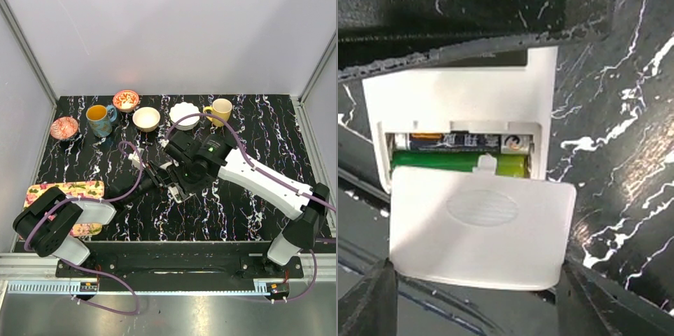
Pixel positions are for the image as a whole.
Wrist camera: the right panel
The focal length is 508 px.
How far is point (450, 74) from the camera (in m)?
0.14
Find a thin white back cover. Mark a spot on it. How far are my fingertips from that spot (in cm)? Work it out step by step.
Where the fingertips would meet: pixel (481, 274), depth ≈ 14.9 cm
Thin white back cover: pixel (480, 232), depth ≈ 13.6 cm
Forward = object depth - fingertip depth = 13.6 - 14.9 = -1.3 cm
Right of the fingertips ≈ 0.0 cm
Down from the fingertips ≈ -1.3 cm
Distance = √(forward² + right² + down²) = √((-1.3)² + 0.0² + (-1.3)²) = 1.8 cm
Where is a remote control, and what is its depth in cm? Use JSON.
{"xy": [457, 105], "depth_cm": 14.1}
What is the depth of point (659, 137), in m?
0.32
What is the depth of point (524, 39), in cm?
12.1
